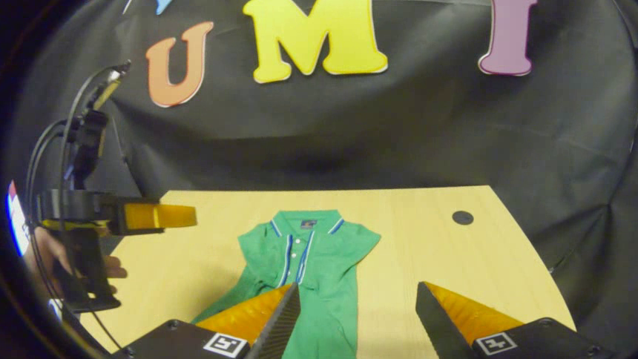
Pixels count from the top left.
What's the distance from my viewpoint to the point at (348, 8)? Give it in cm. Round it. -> 41
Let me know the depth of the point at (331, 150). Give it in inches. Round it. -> 26
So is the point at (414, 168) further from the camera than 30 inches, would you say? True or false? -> False.
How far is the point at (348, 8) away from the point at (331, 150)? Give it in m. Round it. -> 0.43
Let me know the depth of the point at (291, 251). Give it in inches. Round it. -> 19
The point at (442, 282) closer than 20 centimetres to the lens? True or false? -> False.
